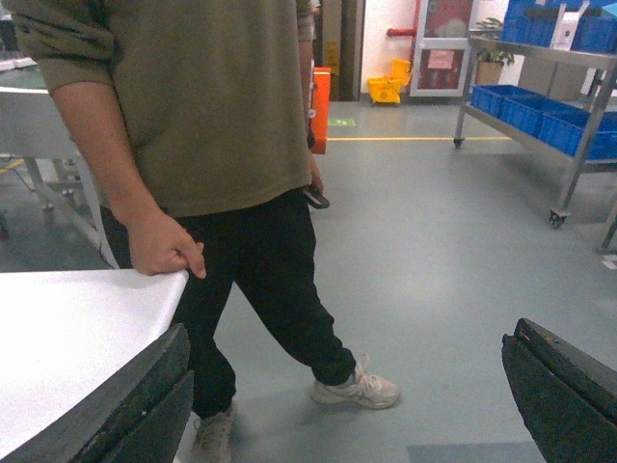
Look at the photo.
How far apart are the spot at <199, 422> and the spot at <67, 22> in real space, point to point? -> 1.008 m
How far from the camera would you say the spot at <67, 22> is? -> 0.465 m
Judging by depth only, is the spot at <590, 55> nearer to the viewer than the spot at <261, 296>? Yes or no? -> no
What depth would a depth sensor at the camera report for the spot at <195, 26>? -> 0.516 m
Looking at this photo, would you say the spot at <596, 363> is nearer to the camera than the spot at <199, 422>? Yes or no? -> yes
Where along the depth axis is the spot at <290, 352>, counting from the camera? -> 1.066 m
